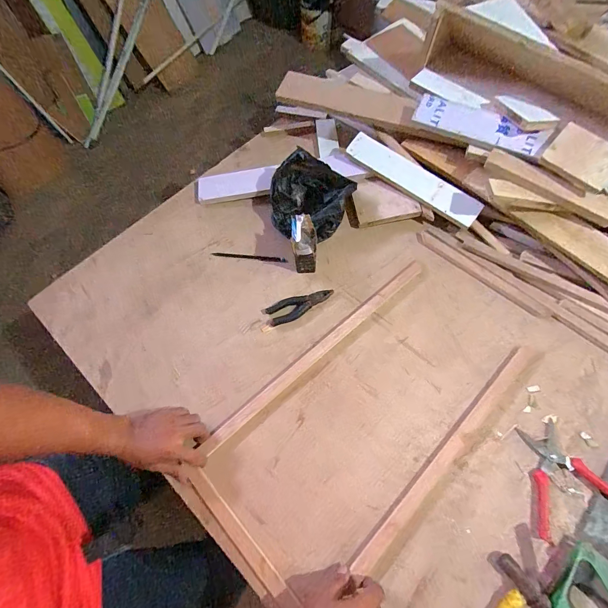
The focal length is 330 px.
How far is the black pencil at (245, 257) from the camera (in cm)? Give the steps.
Edge pixels: (211, 254), (286, 261)
Real span across the view ≈ 17.4 cm
Apparent span = sqrt((286 - 211)^2 + (261 - 254)^2) = 75 px
Distance from the camera = focal length * real span / apparent span = 330 * 17.4 / 75 = 76.6 cm
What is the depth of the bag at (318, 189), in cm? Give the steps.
Edge pixels: (328, 164), (283, 235)
Real span across the view ≈ 19.2 cm
Apparent span = sqrt((328 - 283)^2 + (235 - 164)^2) = 84 px
Distance from the camera = focal length * real span / apparent span = 330 * 19.2 / 84 = 75.4 cm
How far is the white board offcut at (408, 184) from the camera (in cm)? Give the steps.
Edge pixels: (350, 142), (476, 218)
Real span across the view ≈ 34.2 cm
Apparent span = sqrt((476 - 350)^2 + (218 - 142)^2) = 147 px
Distance from the camera = focal length * real span / apparent span = 330 * 34.2 / 147 = 76.8 cm
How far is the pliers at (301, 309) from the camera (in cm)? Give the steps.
Edge pixels: (263, 313), (333, 290)
Real span across the view ≈ 16.0 cm
Apparent span = sqrt((333 - 263)^2 + (313 - 290)^2) = 74 px
Distance from the camera = focal length * real span / apparent span = 330 * 16.0 / 74 = 71.4 cm
